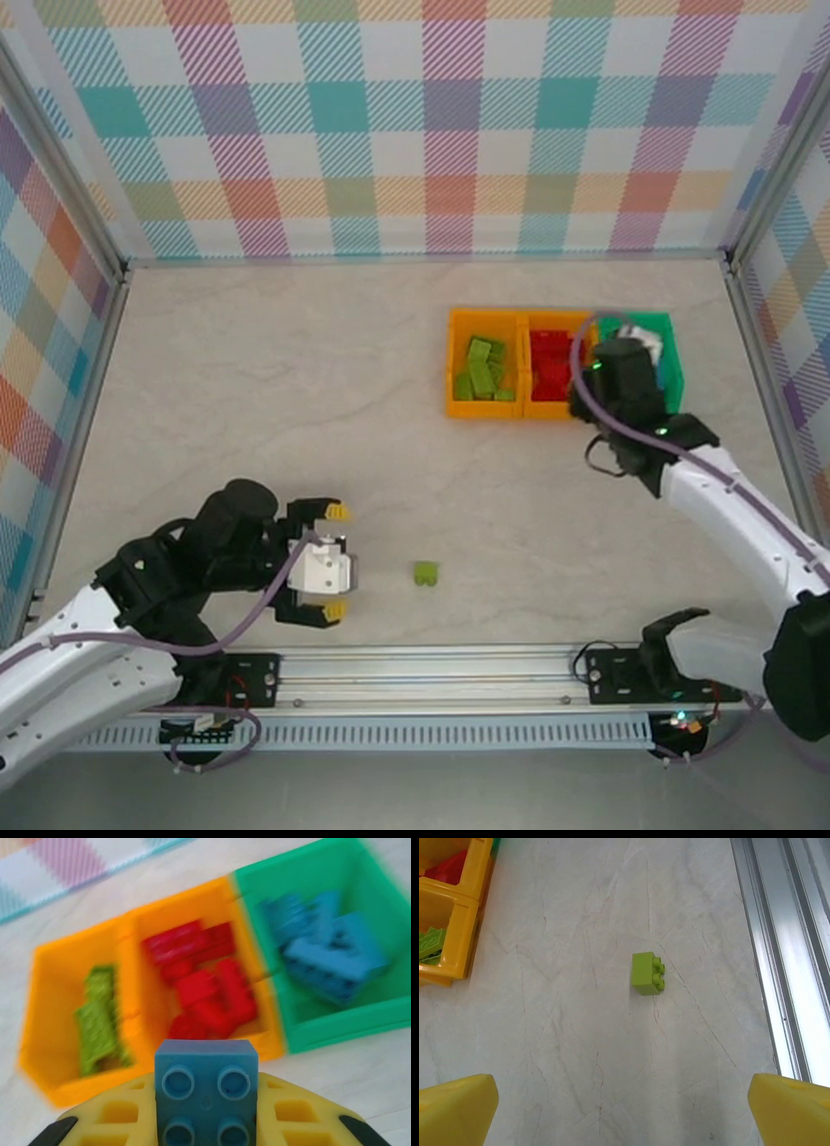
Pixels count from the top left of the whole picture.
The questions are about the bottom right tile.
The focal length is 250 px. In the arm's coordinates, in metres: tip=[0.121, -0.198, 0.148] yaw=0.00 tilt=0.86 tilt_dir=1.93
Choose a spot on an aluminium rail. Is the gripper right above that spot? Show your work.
Aluminium rail: at (779, 966)
Where the gripper would land: (684, 1083)
Gap right in the picture: about 0.088 m
Gap up in the picture: about 0.093 m
Picture right, in the arm's axes = (cos(yaw), sin(yaw)) = (cos(0.00), sin(0.00)) = (1.000, 0.000)
Picture up, in the arm's axes = (-sin(yaw), cos(yaw)) = (0.000, 1.000)
Move = gap right * picture right + gap up * picture up = 0.088 * (1.000, 0.000) + 0.093 * (0.000, 1.000) = (0.088, 0.093) m
Target = tip + move = (0.121, -0.198) + (0.088, 0.093) = (0.209, -0.105) m
Distance to move = sqrt(0.088^2 + 0.093^2) = 0.128 m
Lined up (within 0.02 m)? 0.128 >= 0.02, so no
